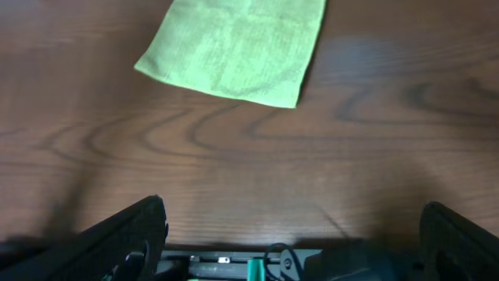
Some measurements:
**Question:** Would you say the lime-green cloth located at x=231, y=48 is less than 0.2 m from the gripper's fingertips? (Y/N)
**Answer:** N

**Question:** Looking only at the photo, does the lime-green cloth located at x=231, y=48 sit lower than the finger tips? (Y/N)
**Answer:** N

